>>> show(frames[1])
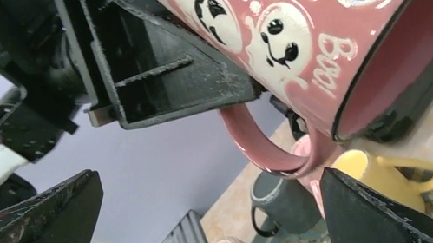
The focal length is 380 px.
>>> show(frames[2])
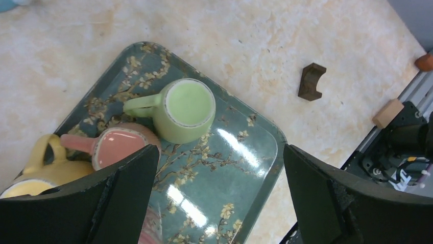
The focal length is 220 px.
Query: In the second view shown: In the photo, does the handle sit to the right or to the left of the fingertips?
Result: Left.
